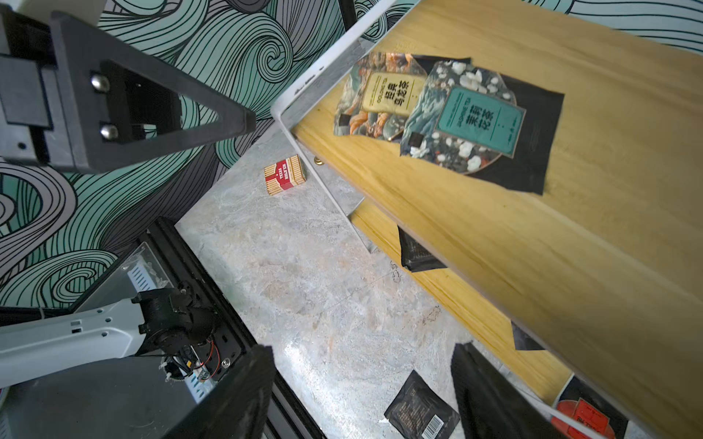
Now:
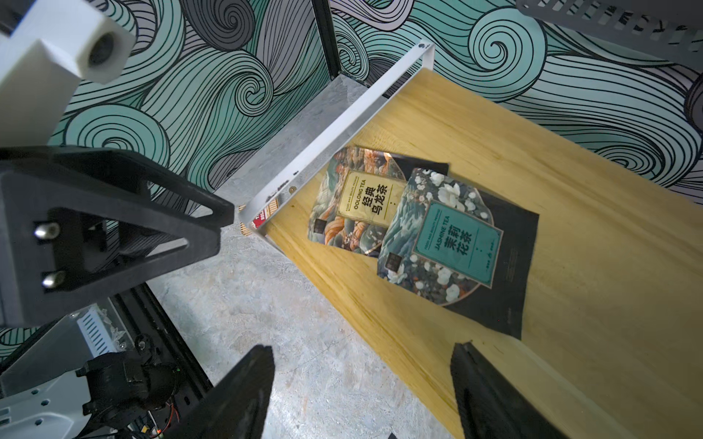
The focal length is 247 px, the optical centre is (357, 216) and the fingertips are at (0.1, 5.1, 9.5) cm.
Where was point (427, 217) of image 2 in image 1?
[449, 100]
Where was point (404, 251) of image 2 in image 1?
[426, 130]
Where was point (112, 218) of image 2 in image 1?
[151, 81]
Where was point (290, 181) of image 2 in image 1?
[316, 76]
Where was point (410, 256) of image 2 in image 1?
[432, 134]
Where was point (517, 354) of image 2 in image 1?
[540, 214]
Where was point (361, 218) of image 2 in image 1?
[384, 110]
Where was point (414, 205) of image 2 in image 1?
[435, 91]
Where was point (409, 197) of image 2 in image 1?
[431, 85]
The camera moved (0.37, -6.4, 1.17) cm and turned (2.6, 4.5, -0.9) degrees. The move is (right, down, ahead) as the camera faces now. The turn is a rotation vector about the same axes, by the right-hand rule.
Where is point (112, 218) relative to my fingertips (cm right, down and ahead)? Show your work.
In image 1: (151, 81)
Lens distortion: small
Corrected for the turn = (151, 81) rotated by (-2.6, -4.5, 0.9) degrees = (124, 83)
Shift in y = 83 - 218 = -135 px
Pixels from centre = 83 - 216 = -133 px
Depth = (focal length * move down - pixels from centre * move ahead) / shift = (247 * (-6.4) - (-133) * 1.17) / (-135) = (-1580.8 - (-155.61)) / (-135) = -1425.19 / (-135) = 10.6 cm
Right of the camera = (x - centre x) * depth / focal length = (112 - 357) * 10.6 / 247 = -10.5 cm
Down from the camera = (y - centre y) * depth / focal length = (218 - 216) * 10.6 / 247 = 0.1 cm
From the fingertips = (right, down, depth) - fingertips = (-10.5, 0.1, 10.6) - (0.1, 5.1, 9.5) = (-10.6, -5.0, 1.1) cm
Between the fingers? no
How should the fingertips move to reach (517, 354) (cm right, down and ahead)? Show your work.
In image 1: (540, 214)
Lens distortion: small
Corrected for the turn = (540, 214) rotated by (-2.6, -4.5, 0.9) degrees = (512, 228)
Shift in y = 228 - 354 = -126 px
Pixels from centre = 228 - 216 = 12 px
Depth = (focal length * move down - pixels from centre * move ahead) / shift = (247 * (-6.4) - 12 * 1.17) / (-126) = (-1580.8 - 14.04) / (-126) = -1594.84 / (-126) = 12.7 cm
Right of the camera ~ 8.3 cm
Down from the camera ~ 6.7 cm
From the fingertips = (right, down, depth) - fingertips = (8.3, 6.7, 12.7) - (0.1, 5.1, 9.5) = (8.2, 1.6, 3.2) cm
Between the fingers? no
